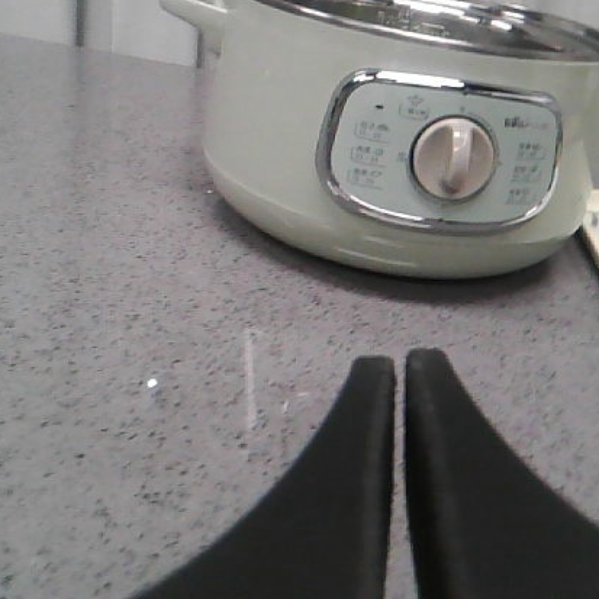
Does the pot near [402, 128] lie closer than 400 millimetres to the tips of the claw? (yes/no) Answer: yes
